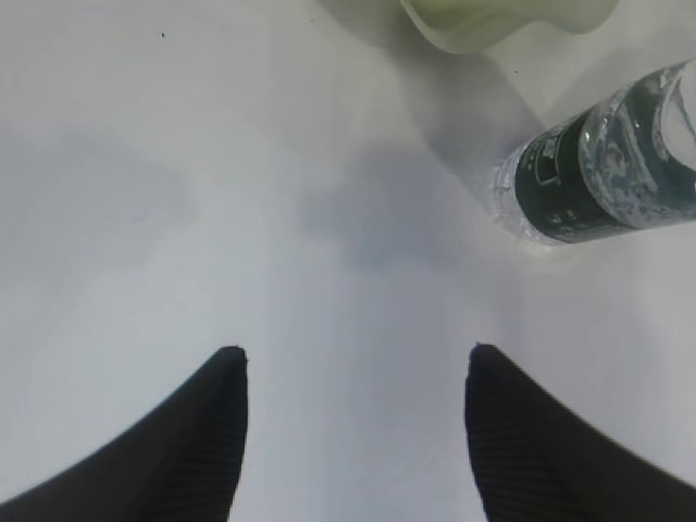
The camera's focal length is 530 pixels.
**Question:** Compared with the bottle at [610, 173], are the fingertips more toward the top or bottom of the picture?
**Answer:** The fingertips are nearer the bottom of the picture than the bottle at [610, 173].

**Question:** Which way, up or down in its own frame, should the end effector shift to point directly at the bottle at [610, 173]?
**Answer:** Shift up.

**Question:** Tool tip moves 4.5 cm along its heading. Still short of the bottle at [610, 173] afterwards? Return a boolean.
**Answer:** True

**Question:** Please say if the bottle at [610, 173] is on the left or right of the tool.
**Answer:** Pretty sure it's right.

